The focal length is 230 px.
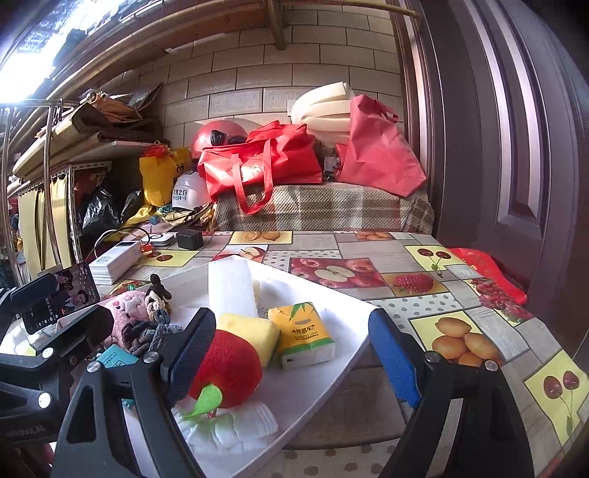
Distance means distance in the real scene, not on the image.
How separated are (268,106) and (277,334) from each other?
3.363 ft

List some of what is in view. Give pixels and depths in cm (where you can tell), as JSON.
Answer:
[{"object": "tabletop", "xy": [423, 290], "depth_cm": 31.4}, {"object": "red plush apple", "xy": [224, 371], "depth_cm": 12.7}, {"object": "white tray", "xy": [324, 382]}, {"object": "yellow sponge", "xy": [250, 331], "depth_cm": 18.2}]

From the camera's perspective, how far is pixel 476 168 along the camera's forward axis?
0.562m

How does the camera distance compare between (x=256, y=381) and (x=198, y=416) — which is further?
(x=256, y=381)

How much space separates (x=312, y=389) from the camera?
17.0cm

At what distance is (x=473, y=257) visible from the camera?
569 millimetres

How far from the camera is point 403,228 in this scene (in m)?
0.641

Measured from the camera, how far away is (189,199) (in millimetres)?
800

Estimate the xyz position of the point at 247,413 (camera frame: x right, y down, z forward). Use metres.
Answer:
(-0.029, 0.105, 0.117)

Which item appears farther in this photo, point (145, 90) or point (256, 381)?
point (145, 90)

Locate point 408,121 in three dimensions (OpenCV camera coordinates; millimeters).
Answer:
(477, -527, 734)

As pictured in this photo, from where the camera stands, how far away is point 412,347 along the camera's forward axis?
76 millimetres

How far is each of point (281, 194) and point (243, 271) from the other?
46.8 cm

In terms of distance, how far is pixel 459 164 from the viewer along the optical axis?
57.0 centimetres

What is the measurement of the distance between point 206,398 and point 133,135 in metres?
1.022

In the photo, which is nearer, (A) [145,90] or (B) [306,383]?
(B) [306,383]

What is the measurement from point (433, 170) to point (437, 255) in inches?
15.81

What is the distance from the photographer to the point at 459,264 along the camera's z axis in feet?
1.279
